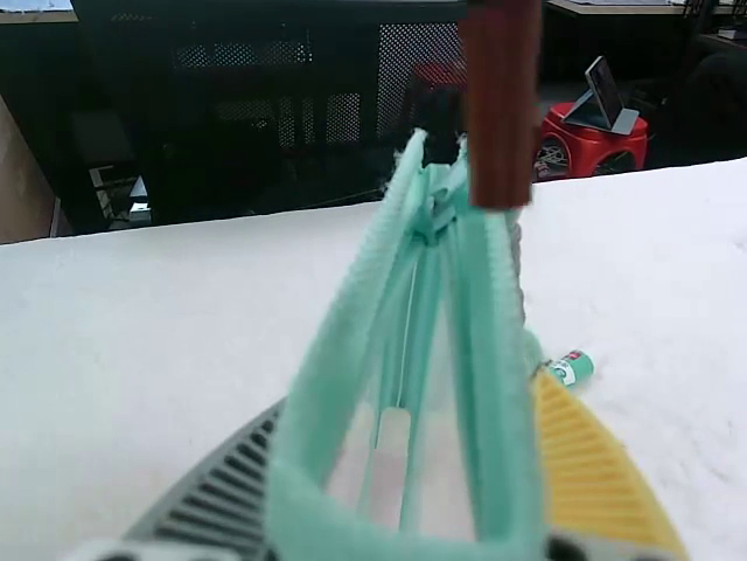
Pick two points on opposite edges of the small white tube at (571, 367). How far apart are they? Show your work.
Physical size ~ 2.1 cm
Edge pixels: (565, 355), (578, 382)
Size in the image = sqrt((578 - 565)**2 + (382 - 355)**2) = 30 px
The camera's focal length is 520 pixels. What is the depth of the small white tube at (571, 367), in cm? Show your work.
Distance from the camera = focal length * physical size / size in the image = 520 * 2.1 / 30 = 36.4 cm
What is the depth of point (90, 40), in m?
0.521
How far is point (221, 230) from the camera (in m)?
0.506
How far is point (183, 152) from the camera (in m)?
0.649
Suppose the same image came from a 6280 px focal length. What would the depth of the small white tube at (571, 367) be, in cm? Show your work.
Distance from the camera = focal length * physical size / size in the image = 6280 * 2.1 / 30 = 439.6 cm
